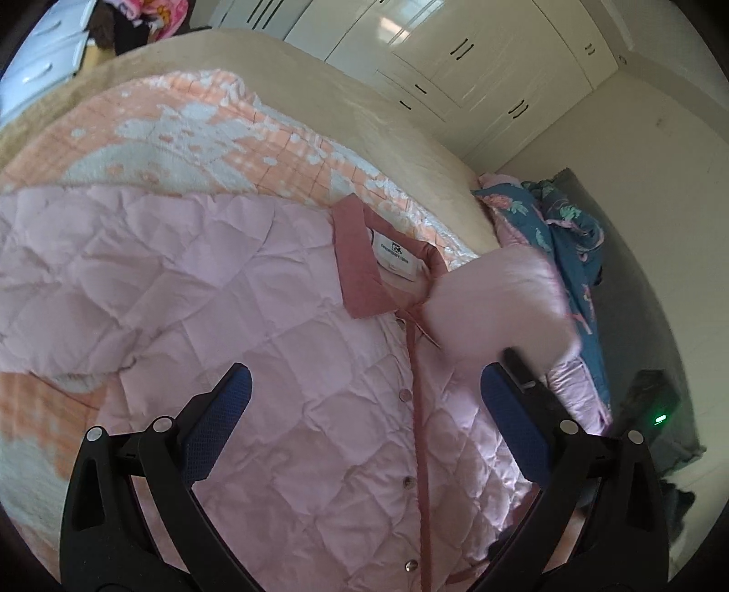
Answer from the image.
Query: Any idea how far the placket near 419,433 is from the collar near 356,269 (metres)?
Result: Approximately 0.207m
Query: How far does the camera sit from the placket near 419,433 (metres)?
Result: Approximately 0.283m
Query: Depth of the collar near 356,269 from the viewer (metres)?
Result: Approximately 0.338m
Query: From the camera's point of view, which is nearer: the spot at 158,149 or the spot at 493,145?
Result: The spot at 158,149
Query: How far from the spot at 400,210 is the spot at 226,271 (metres)?
Result: Approximately 0.409m
Query: Say how far the spot at 158,149 is from the spot at 493,145. (Unit: metres)
Result: Approximately 2.893m
